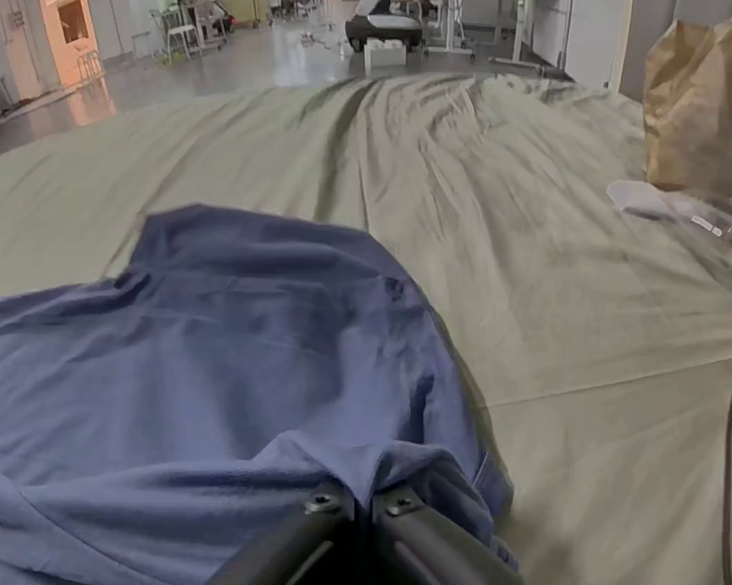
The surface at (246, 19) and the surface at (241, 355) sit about seven hundred five centimetres from each other.
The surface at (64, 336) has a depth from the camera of twenty-six centimetres.
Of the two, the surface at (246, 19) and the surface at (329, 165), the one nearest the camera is the surface at (329, 165).
